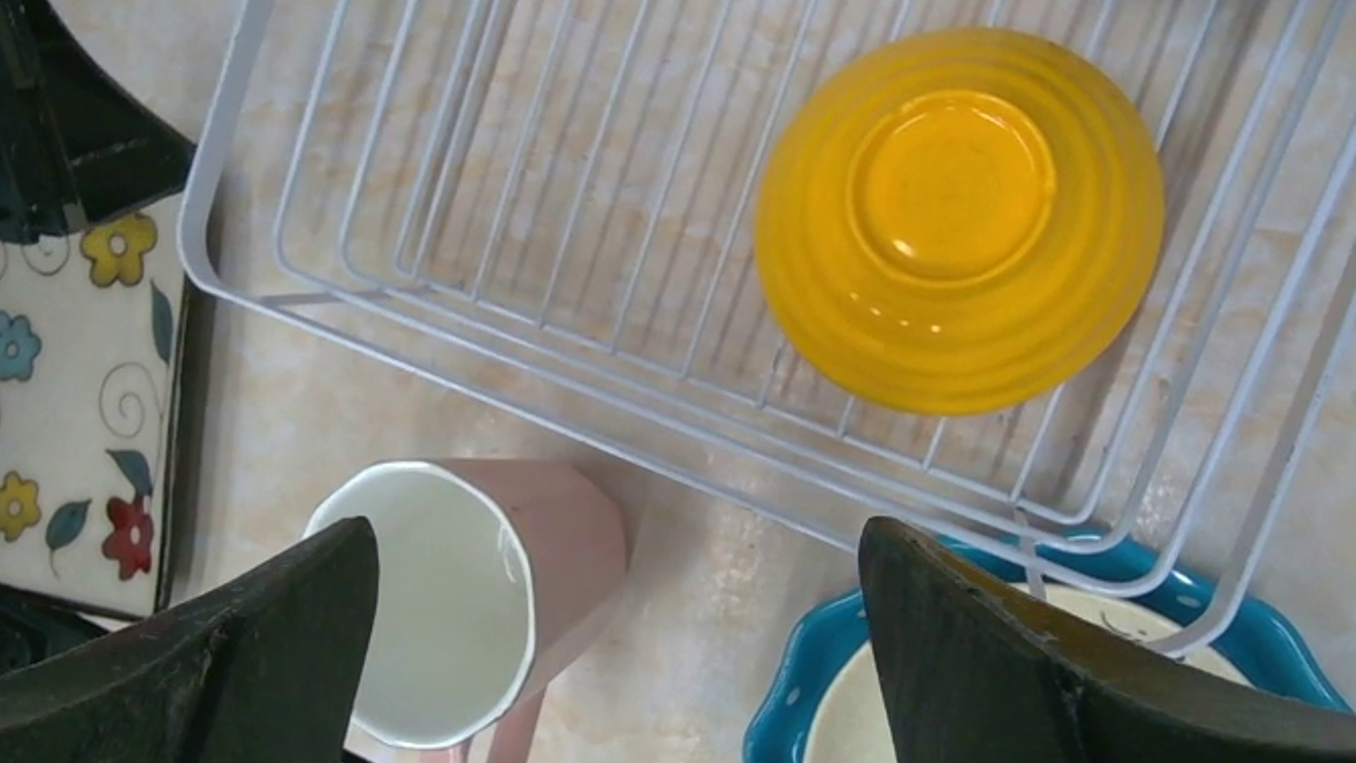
Relative to the yellow-orange bowl near (x=960, y=209), is the dish rack near (x=513, y=88) closer to or farther from the camera? -> farther
Given that the dish rack near (x=513, y=88) won't move, must the yellow-orange bowl near (x=960, y=209) go left or right to reach it? -> left
Compared to the dish rack near (x=513, y=88), is the yellow-orange bowl near (x=960, y=209) down or up on screen? -> down
I'm curious, is the yellow-orange bowl near (x=960, y=209) narrower than 9 in? (yes/no) -> yes
